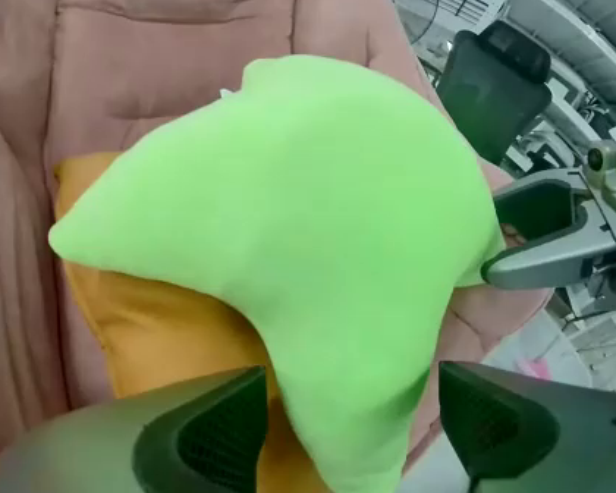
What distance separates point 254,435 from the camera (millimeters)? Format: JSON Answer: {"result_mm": 82}
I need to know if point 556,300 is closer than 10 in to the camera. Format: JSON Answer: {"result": false}
